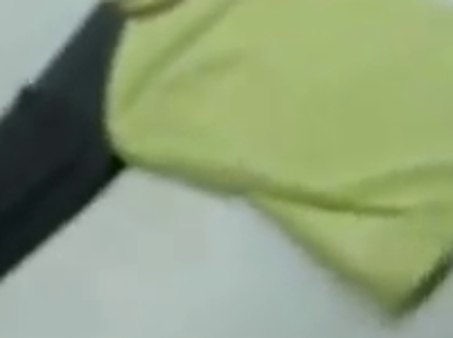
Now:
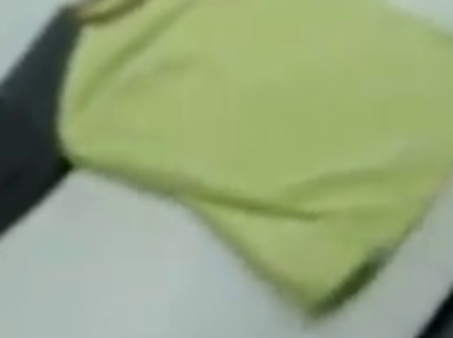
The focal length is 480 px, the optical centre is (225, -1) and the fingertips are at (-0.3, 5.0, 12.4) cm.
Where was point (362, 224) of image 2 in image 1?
[438, 220]
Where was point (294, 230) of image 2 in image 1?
[372, 227]
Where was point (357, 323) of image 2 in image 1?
[435, 320]
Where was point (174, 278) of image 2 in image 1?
[244, 280]
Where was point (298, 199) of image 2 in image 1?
[370, 195]
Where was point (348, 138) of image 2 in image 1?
[414, 133]
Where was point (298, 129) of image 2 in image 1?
[363, 124]
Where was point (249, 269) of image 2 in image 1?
[322, 267]
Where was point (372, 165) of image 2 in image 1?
[442, 161]
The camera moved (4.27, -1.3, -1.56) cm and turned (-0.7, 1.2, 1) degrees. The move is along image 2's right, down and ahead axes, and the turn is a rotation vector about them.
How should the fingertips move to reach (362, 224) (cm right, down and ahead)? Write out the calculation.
In image 1: (438, 220)
Lens distortion: too large to triangulate
Depth by eye ≈ 29.3 cm
Right of the camera ≈ 9.4 cm
Down from the camera ≈ 15.4 cm
Offset = (right, down, depth) - fingertips = (9.4, 15.4, 29.3) - (-0.3, 5.0, 12.4) = (9.7, 10.4, 16.9) cm
Between the fingers? no
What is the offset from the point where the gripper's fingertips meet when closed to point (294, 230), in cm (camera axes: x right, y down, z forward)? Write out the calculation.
In image 1: (372, 227)
Lens distortion: too large to triangulate
Depth by eye ≈ 29.5 cm
Right of the camera ≈ 4.6 cm
Down from the camera ≈ 15.6 cm
Offset = (right, down, depth) - fingertips = (4.6, 15.6, 29.5) - (-0.3, 5.0, 12.4) = (4.9, 10.6, 17.1) cm
Between the fingers? no
